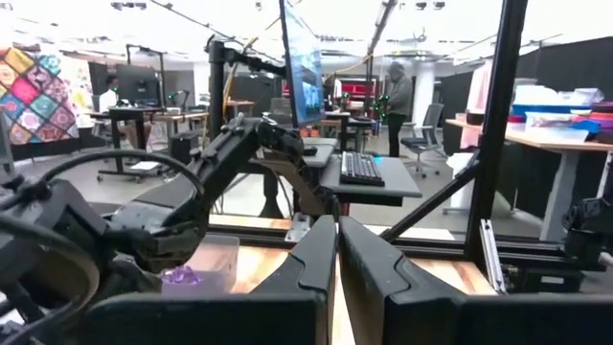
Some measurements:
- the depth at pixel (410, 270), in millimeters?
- Approx. 67 mm
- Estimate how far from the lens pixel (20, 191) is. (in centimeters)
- Approx. 20.8 cm
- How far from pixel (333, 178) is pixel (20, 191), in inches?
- Approx. 37.5 in
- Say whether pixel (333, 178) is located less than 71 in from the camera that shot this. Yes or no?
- Yes
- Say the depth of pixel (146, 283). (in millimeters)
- Approx. 282 mm
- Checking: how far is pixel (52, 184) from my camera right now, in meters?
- Approx. 0.216 m
